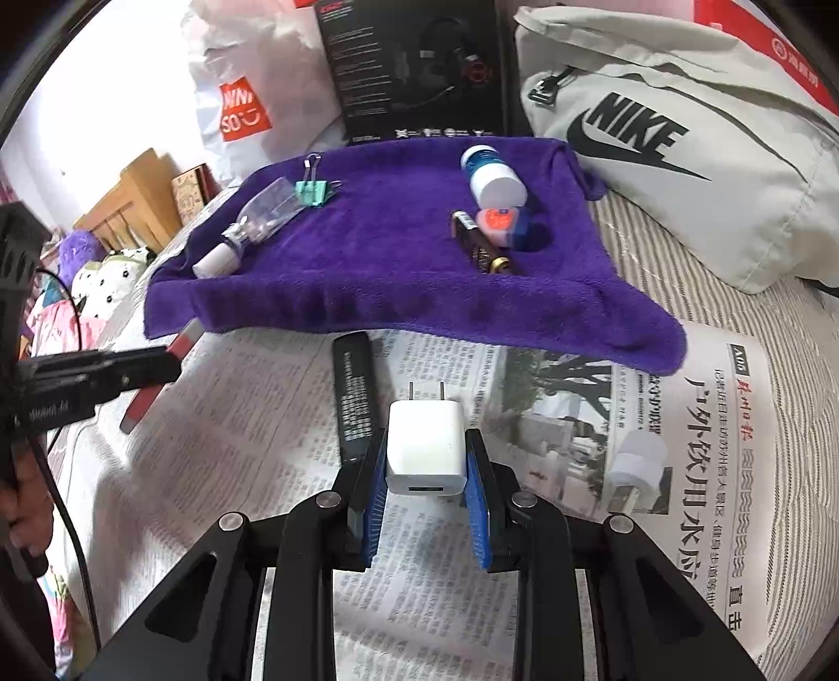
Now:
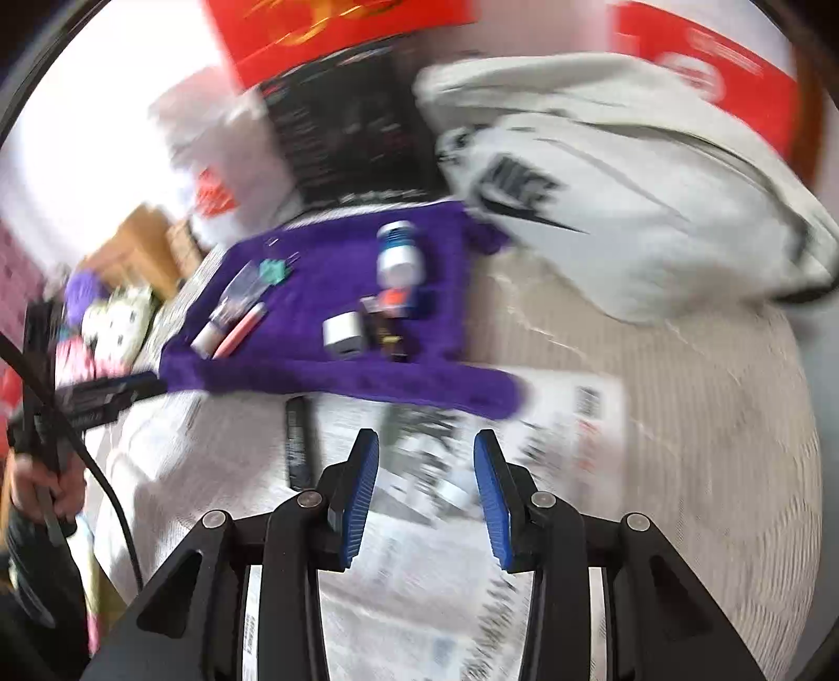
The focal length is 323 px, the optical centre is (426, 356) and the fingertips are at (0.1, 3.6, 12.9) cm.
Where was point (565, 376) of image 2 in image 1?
[710, 330]
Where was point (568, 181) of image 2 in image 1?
[694, 128]
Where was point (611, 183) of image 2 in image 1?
[739, 136]
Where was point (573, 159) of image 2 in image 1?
[699, 107]
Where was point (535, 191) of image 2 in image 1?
[656, 134]
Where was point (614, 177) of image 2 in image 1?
[743, 130]
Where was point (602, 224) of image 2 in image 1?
[730, 174]
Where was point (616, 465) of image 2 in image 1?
[772, 432]
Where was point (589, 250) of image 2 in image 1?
[712, 200]
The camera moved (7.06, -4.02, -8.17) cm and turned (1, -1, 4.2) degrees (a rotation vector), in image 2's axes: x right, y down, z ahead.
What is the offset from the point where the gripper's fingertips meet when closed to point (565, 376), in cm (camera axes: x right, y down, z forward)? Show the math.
In image 1: (710, 330)
Lens distortion: too large to triangulate
Estimated depth ~ 21.3 cm
Right of the camera ~ 9.8 cm
Down from the camera ~ 1.4 cm
From the fingertips = (right, down, depth) - fingertips = (9.8, 1.4, 21.3) - (0.1, 3.6, 12.9) = (9.7, -2.2, 8.4) cm
Would closing now pinch that exact spot? no
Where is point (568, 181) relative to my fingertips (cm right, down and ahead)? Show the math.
In image 1: (694, 128)
Lens distortion: too large to triangulate
Estimated depth ~ 20.4 cm
Right of the camera ~ 10.9 cm
Down from the camera ~ -13.5 cm
From the fingertips = (right, down, depth) - fingertips = (10.9, -13.5, 20.4) - (0.1, 3.6, 12.9) = (10.8, -17.1, 7.5) cm
Would closing now pinch that exact spot? no
